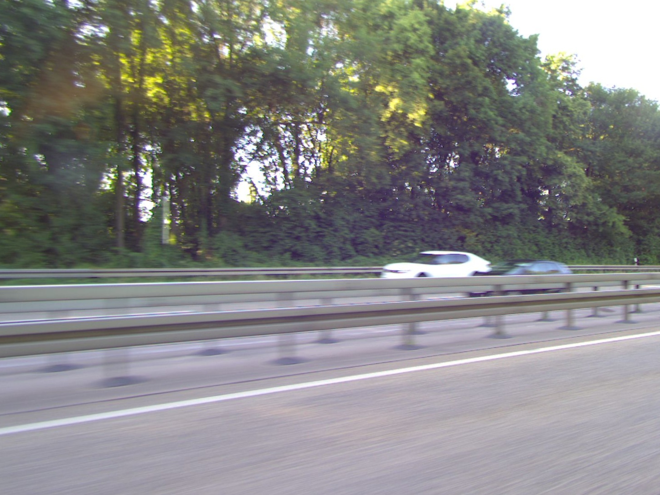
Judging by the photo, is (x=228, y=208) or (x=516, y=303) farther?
(x=228, y=208)

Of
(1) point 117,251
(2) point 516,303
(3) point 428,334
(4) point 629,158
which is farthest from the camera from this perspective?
(4) point 629,158

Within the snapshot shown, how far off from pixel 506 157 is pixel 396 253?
32.7ft

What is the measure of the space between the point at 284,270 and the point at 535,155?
19192 millimetres

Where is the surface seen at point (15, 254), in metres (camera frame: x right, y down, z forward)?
(-13.20, 0.28, 20.28)

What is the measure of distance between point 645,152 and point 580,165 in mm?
5861

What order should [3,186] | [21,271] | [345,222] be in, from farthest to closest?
[345,222] → [3,186] → [21,271]

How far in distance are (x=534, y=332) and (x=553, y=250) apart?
28599 millimetres

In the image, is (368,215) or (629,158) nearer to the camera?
(368,215)

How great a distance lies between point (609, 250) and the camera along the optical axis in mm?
35839

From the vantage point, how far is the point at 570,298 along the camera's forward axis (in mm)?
8330

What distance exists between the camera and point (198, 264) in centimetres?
2078

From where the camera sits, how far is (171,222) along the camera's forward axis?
83.0ft

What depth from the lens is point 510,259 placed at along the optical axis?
31.3 meters

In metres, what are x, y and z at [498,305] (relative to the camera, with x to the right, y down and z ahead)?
(2.90, 0.95, 7.46)

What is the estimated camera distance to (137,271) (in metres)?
19.0

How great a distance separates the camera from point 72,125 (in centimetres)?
1984

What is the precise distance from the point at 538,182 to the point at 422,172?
450 inches

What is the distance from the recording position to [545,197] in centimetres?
3189

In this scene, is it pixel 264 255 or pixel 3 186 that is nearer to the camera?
pixel 3 186

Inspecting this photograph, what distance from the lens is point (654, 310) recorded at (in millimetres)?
11670

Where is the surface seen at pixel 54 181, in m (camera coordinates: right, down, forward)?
(-11.34, -2.65, 19.71)

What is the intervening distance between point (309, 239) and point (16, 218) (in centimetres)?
1370
